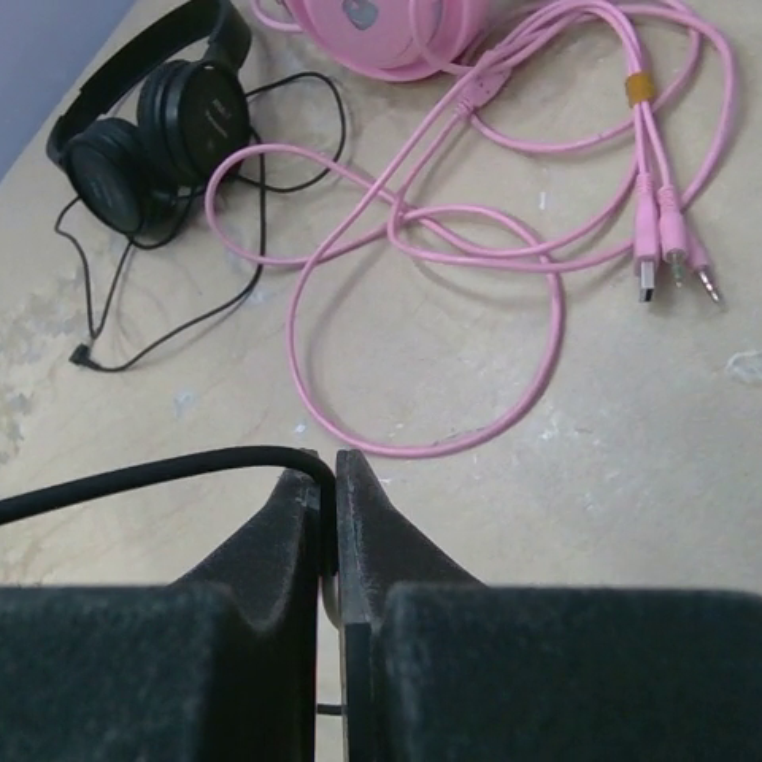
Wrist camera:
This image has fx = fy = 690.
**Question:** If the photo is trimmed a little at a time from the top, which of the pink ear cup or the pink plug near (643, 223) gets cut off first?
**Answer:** The pink ear cup

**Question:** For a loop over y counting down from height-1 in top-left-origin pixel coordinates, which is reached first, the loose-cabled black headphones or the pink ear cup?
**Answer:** The loose-cabled black headphones

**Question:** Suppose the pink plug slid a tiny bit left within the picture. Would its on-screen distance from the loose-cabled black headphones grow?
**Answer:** No

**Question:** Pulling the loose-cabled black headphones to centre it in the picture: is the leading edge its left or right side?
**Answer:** Right

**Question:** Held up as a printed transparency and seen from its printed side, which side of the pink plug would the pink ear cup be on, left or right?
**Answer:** Left

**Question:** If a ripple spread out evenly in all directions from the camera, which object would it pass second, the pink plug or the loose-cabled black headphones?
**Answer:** The loose-cabled black headphones

